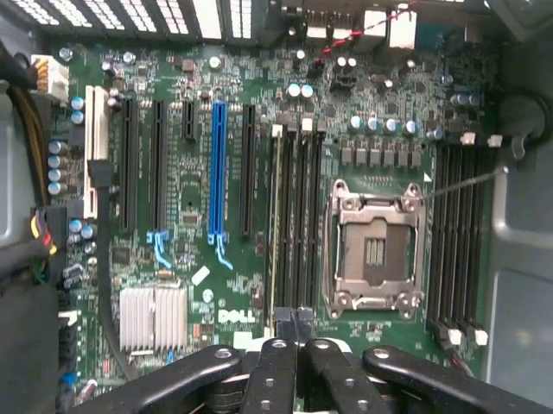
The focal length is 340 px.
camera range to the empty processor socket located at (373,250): 25.0cm
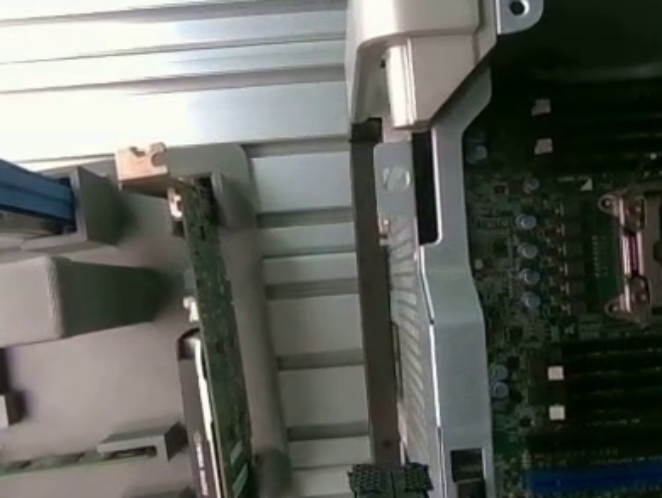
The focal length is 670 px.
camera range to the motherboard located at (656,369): 34.7cm
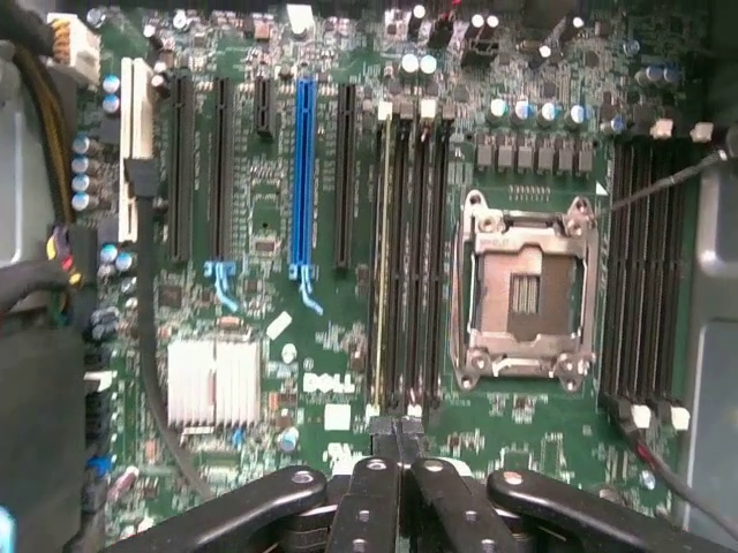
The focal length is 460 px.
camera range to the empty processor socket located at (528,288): 23.4cm
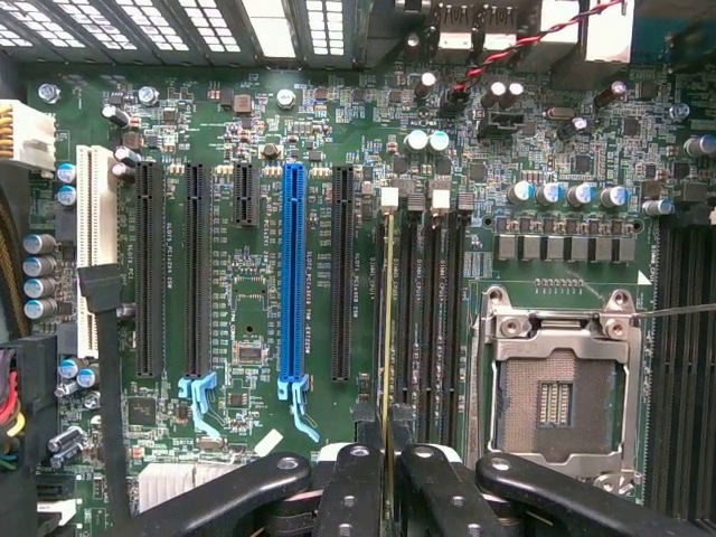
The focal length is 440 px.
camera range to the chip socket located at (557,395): 19.3cm
